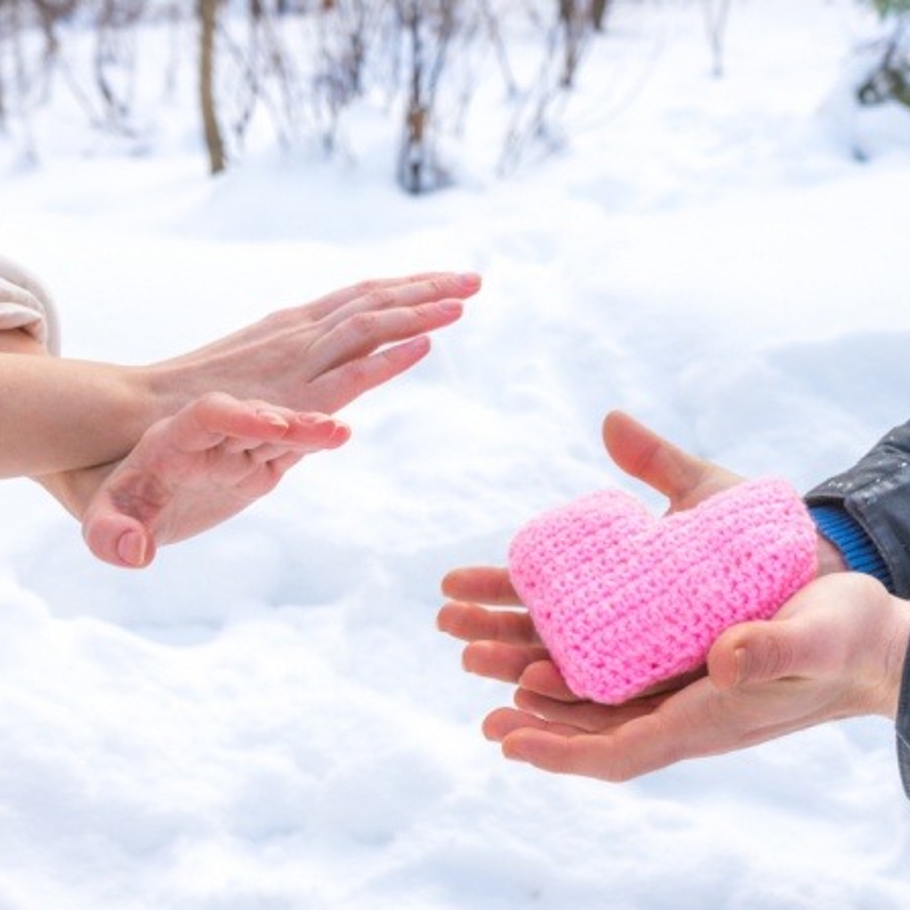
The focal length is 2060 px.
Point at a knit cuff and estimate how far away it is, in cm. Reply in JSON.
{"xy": [852, 543], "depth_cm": 91.6}
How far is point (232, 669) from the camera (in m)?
1.022
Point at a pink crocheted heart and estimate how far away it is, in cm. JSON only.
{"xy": [655, 581], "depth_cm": 85.0}
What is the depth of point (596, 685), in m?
0.842
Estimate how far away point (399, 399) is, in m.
1.272
